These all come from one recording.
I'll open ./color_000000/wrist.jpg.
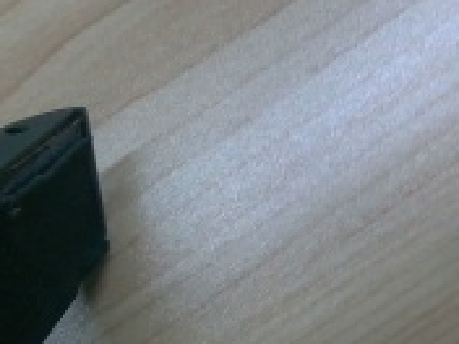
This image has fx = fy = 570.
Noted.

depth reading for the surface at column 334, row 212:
100 millimetres
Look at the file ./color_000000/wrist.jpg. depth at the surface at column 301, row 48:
110 millimetres
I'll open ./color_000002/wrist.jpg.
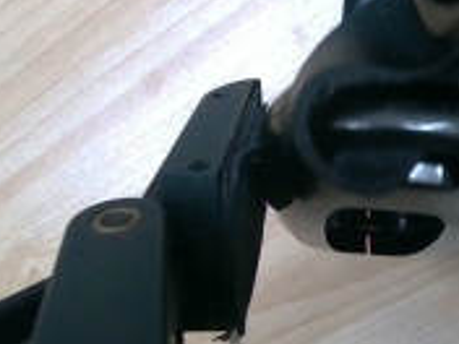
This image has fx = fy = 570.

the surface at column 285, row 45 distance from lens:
215 millimetres
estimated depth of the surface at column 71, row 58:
241 millimetres
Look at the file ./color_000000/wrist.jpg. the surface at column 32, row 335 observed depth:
78 millimetres
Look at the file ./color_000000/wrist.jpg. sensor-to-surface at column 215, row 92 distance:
109 millimetres
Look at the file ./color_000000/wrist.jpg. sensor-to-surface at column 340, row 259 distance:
98 millimetres
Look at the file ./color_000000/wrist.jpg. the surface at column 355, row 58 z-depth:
107 millimetres
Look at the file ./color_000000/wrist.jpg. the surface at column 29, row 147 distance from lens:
79 millimetres
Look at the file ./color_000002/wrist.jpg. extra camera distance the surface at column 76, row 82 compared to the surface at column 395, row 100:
149 millimetres
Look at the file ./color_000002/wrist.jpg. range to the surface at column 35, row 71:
246 millimetres
